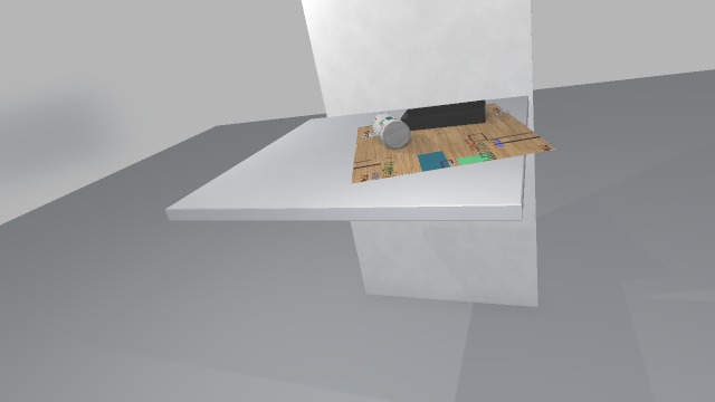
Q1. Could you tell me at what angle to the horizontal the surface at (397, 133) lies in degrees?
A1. 90°.

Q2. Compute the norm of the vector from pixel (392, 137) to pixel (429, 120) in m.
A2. 0.165 m.

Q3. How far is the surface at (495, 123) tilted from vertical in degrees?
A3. 90°.

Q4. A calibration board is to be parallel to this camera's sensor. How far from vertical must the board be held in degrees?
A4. 23°.

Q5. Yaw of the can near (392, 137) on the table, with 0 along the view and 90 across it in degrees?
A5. 6°.

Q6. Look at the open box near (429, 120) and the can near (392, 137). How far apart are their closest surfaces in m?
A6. 0.030 m.

